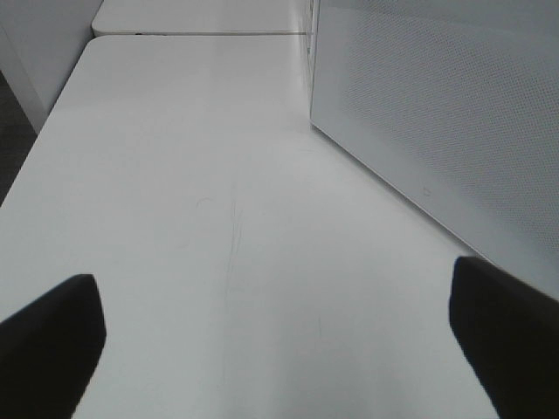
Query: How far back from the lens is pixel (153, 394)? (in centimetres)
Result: 34.2
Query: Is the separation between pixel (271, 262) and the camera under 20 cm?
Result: nope
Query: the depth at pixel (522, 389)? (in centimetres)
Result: 9.2
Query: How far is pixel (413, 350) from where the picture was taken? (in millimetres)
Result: 364
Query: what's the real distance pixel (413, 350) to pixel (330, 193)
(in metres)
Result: 0.183
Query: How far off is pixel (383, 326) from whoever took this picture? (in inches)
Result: 14.9
